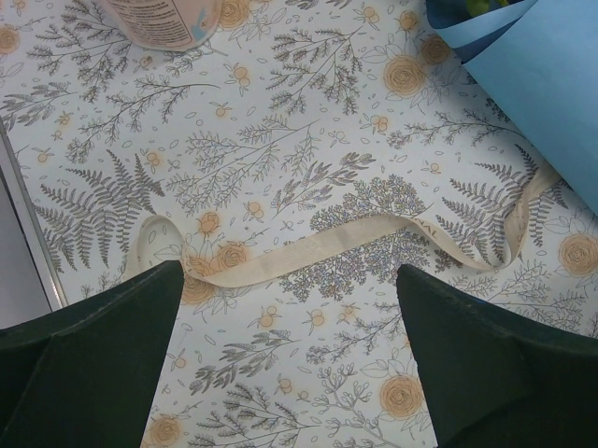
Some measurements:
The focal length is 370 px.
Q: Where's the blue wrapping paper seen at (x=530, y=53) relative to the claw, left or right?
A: right
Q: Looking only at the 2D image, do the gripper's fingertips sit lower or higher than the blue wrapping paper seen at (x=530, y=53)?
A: lower
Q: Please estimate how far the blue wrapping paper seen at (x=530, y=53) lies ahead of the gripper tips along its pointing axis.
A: 19.4 centimeters
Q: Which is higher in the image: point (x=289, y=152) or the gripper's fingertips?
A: point (x=289, y=152)
